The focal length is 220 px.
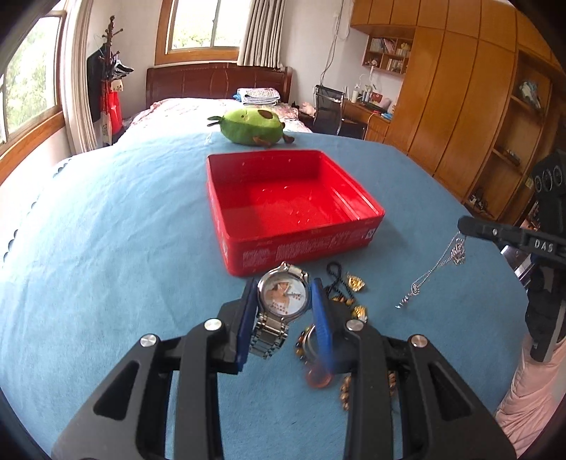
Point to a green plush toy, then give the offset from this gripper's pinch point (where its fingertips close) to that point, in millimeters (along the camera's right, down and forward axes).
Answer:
(251,126), offset (-88, -323, 404)

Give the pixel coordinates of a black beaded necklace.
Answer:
(337, 278)

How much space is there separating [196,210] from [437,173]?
1955 millimetres

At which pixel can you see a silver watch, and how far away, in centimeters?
(281, 301), 11.2 centimeters

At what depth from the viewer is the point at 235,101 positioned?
2.093 m

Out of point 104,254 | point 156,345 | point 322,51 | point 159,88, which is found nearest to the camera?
point 156,345

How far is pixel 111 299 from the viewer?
20.7 cm

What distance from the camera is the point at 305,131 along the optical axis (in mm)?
1843

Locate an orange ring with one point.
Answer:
(318, 379)

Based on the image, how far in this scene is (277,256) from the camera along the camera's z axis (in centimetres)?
27.8

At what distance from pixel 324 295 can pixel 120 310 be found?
0.832 ft

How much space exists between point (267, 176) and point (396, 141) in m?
2.028

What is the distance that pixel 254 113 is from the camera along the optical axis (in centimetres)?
53.6

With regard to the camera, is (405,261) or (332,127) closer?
(405,261)

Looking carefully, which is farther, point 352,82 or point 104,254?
point 352,82

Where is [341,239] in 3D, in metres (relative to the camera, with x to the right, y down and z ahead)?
(0.083, 0.010, 0.311)

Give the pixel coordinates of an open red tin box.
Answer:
[294,244]

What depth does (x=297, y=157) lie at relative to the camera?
453 mm

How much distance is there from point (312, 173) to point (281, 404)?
0.452 metres

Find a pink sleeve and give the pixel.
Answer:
[527, 407]

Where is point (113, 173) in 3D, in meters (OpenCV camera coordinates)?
(-0.429, -0.149, 0.406)

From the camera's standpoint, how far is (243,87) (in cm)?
220.3

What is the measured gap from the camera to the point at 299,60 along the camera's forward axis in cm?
219.5
